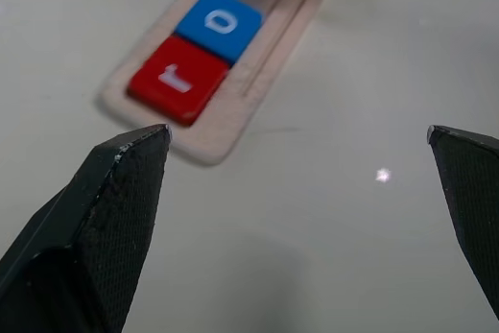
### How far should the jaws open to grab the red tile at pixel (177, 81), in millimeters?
31 mm.

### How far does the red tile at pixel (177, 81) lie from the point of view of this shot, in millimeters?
157 mm.

